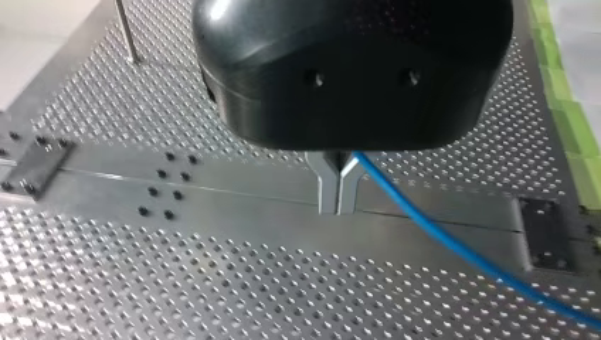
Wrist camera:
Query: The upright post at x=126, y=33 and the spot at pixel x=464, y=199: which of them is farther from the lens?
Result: The upright post at x=126, y=33.
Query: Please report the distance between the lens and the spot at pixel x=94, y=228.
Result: About 19.3 in.
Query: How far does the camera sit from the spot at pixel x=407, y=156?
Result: About 23.0 in.
